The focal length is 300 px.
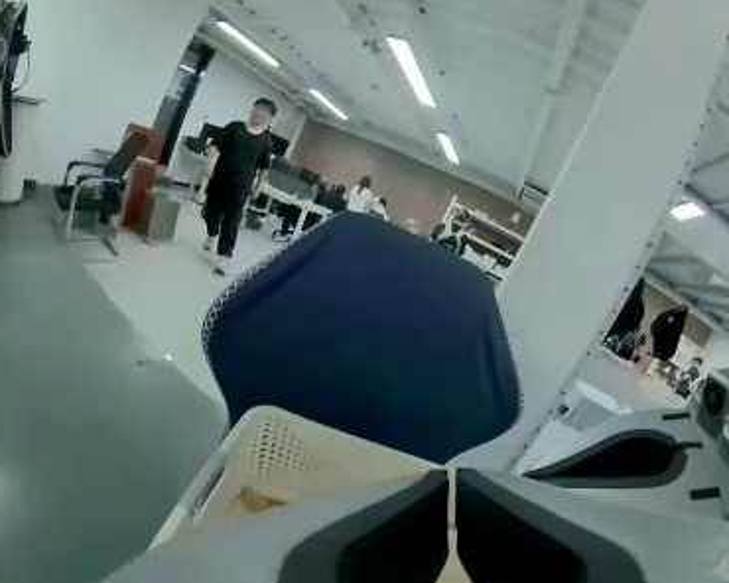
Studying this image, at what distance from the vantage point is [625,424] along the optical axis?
118mm

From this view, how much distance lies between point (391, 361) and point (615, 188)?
55.9 cm

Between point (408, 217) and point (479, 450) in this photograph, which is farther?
point (408, 217)

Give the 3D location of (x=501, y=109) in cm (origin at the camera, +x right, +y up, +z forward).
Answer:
(156.6, 236.7, 320.5)

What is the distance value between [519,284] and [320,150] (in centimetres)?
554.9

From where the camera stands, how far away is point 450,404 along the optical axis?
16.48 inches

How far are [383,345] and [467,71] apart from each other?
11.960 feet

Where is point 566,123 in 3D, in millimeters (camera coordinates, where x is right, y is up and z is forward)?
(2120, 2011, 2633)

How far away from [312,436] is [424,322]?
0.218 metres

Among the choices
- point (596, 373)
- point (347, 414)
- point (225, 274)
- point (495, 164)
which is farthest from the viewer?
point (495, 164)

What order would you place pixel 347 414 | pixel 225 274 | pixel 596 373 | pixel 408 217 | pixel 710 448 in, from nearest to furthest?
pixel 710 448 → pixel 347 414 → pixel 596 373 → pixel 225 274 → pixel 408 217

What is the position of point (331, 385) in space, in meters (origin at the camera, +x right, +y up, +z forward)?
(-0.048, -0.127, 0.406)

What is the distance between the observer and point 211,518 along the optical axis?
25.9cm

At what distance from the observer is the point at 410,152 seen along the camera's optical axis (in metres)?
4.701

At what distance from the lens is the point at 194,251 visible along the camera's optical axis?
10.817ft

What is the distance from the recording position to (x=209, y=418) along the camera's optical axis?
1036mm

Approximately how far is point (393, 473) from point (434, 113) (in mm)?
4957

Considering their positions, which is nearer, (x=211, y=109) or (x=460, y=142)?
(x=460, y=142)

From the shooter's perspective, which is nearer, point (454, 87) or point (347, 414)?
point (347, 414)

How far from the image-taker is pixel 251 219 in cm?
511.0

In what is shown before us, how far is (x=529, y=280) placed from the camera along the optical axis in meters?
0.539

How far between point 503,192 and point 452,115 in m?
1.427

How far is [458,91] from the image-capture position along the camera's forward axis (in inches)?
133.23
